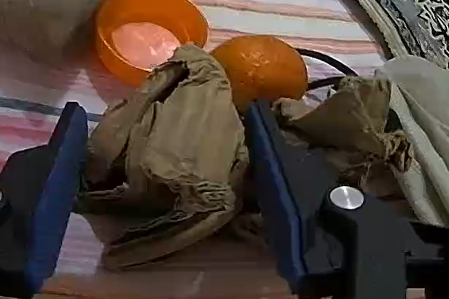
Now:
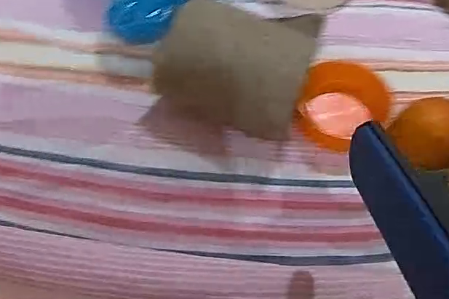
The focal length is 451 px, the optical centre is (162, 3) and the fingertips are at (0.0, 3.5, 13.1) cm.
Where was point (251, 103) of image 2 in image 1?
[29, 18]
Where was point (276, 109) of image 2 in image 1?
[57, 27]
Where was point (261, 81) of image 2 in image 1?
out of view
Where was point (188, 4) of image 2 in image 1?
out of view
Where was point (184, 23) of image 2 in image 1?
out of view
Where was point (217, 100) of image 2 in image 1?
out of view
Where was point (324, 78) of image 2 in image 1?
[134, 4]
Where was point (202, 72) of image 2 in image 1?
out of view
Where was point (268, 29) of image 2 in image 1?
out of view
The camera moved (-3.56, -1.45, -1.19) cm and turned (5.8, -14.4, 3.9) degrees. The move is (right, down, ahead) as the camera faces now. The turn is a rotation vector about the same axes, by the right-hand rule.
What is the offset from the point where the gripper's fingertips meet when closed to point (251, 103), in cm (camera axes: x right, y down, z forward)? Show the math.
Same point in image 1: (29, 18)
Lens distortion: small
With the camera's turn undone = (29, 18) rotated by (-5.8, 14.4, -3.9) degrees = (148, 68)
Shift in x = 148 − 251 = -103 px
Pixels from centre = 148 − 162 = -14 px
Depth = (focal length × move right − pixels from centre × move ahead) ÷ shift = (451 × (-3.56) − (-14) × (-1.19)) ÷ (-103) = (-1605.56 − 16.66) ÷ (-103) = -1622.22 ÷ (-103) = 15.7 cm
Right of the camera = (x − centre x) × depth ÷ focal length = (251 − 162) × 15.7 ÷ 451 = 3.1 cm
Down from the camera = (y − centre y) × depth ÷ focal length = (103 − 3) × 15.7 ÷ 451 = 3.5 cm
Offset = (right, down, depth) − fingertips = (3.1, 3.5, 15.7) − (0.0, 3.5, 13.1) = (3.1, 0.0, 2.6) cm
Between the fingers? no
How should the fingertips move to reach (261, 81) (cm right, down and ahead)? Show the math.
Same point in image 1: out of view, so can't triangulate
Depth by eye ≈ 15.1 cm
Right of the camera = (x − centre x) × depth ÷ focal length = (261 − 162) × 15.1 ÷ 451 = 3.3 cm
Down from the camera = (y − centre y) × depth ÷ focal length = (81 − 3) × 15.1 ÷ 451 = 2.6 cm
Offset = (right, down, depth) − fingertips = (3.3, 2.6, 15.1) − (0.0, 3.5, 13.1) = (3.3, -0.9, 2.0) cm
Between the fingers? no
